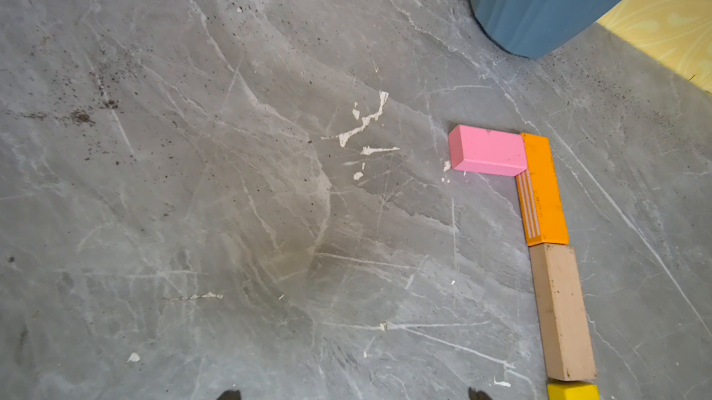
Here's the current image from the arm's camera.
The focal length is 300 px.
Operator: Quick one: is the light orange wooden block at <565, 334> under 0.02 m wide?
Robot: no
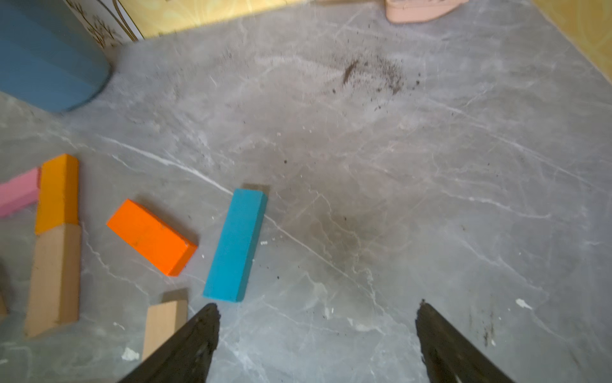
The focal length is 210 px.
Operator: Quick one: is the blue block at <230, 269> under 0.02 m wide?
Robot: no
